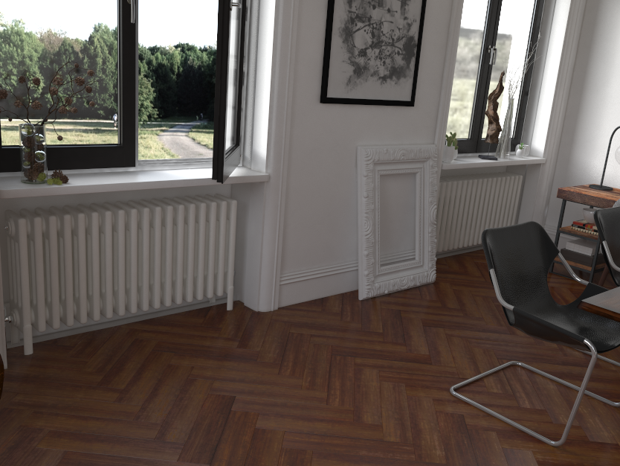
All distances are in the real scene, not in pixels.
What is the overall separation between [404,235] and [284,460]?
269 centimetres

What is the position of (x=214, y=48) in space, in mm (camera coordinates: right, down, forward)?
(-1053, -2030, 7426)

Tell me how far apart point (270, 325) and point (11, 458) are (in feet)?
5.82

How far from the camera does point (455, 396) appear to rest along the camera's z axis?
3336mm

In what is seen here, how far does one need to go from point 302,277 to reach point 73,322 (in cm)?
151

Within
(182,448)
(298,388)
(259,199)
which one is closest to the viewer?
(182,448)

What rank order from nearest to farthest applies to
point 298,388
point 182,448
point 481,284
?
point 182,448 < point 298,388 < point 481,284

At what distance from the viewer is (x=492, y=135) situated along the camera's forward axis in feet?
18.4

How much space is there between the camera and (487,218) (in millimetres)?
6012

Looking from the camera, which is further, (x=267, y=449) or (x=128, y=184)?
(x=128, y=184)

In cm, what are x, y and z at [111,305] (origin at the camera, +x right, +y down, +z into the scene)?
(-110, 41, 371)

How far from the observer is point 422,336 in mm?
4088

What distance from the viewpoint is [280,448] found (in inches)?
109

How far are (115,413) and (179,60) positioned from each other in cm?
501

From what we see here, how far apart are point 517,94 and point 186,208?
363 centimetres

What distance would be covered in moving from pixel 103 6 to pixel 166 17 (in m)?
3.69

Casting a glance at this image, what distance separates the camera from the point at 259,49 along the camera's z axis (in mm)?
3958

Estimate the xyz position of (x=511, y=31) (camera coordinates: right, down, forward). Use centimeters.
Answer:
(177, -177, 581)

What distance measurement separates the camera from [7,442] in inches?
106

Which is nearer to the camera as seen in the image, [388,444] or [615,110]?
[388,444]

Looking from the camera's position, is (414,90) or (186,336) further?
(414,90)

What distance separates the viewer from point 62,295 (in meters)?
3.57

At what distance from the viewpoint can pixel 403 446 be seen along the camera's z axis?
2.86 metres
